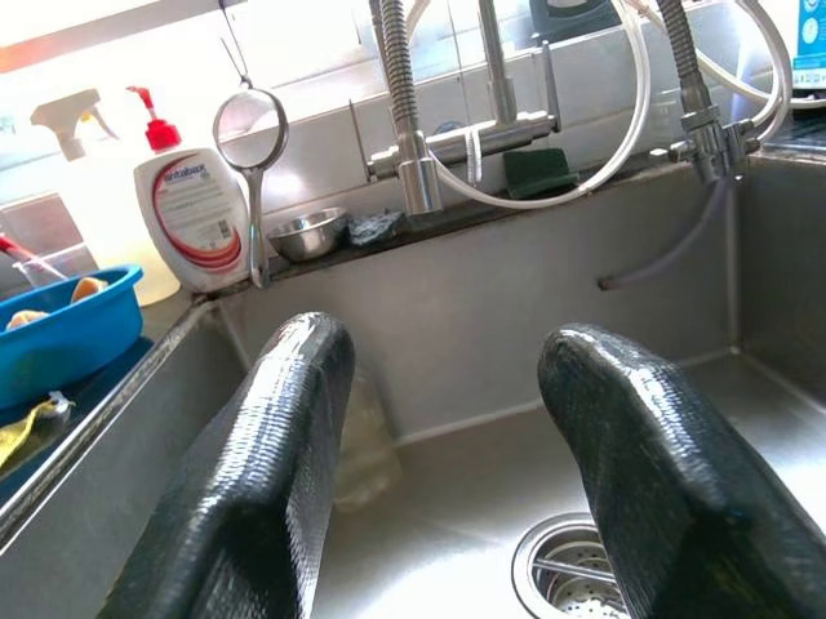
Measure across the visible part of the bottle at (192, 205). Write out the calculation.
Actual size ≈ 16.6 cm
Edge pixels: (161, 118), (222, 287)
Apparent size = sqrt((222 - 161)^2 + (287 - 118)^2) = 180 px
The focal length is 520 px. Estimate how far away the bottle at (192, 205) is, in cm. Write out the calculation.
Distance = focal length * actual size / apparent size = 520 * 16.6 / 180 = 48.0 cm
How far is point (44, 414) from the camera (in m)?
0.315
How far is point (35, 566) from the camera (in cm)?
23.3
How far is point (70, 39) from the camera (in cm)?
50.1
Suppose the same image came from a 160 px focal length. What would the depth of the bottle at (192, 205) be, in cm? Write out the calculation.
Distance = focal length * actual size / apparent size = 160 * 16.6 / 180 = 14.8 cm
